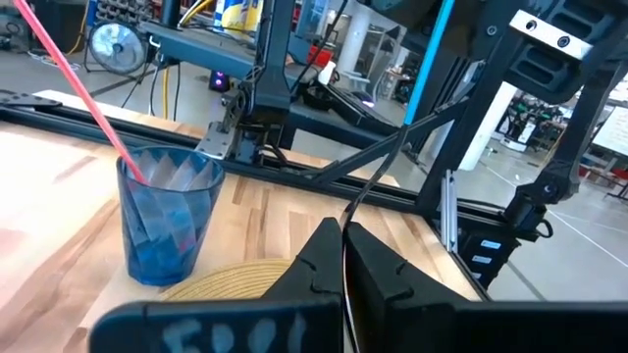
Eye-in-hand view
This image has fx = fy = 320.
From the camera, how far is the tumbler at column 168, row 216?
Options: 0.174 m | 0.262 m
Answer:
0.262 m
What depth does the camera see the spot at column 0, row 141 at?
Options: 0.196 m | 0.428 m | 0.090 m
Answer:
0.428 m
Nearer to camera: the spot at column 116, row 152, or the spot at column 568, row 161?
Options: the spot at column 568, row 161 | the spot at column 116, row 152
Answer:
the spot at column 116, row 152
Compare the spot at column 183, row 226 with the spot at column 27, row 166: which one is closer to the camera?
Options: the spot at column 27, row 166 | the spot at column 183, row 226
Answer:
the spot at column 183, row 226
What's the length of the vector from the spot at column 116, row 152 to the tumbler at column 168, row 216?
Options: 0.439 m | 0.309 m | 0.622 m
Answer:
0.309 m
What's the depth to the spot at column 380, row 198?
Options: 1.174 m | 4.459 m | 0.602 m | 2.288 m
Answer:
0.602 m
